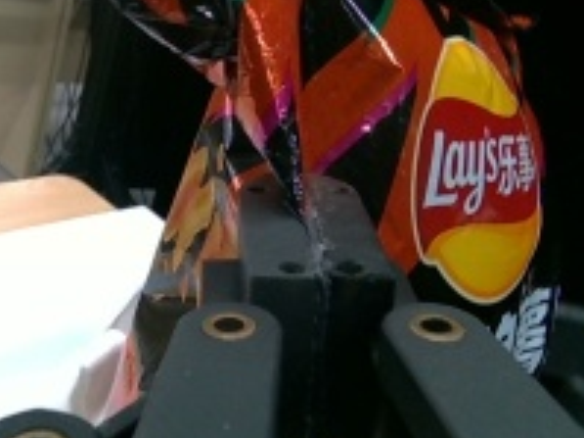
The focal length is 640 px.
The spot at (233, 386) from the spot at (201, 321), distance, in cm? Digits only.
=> 1.3
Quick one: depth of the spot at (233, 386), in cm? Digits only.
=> 6.5
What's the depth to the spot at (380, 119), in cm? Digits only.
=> 13.9
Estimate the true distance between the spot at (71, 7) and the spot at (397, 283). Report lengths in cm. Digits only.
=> 183.6
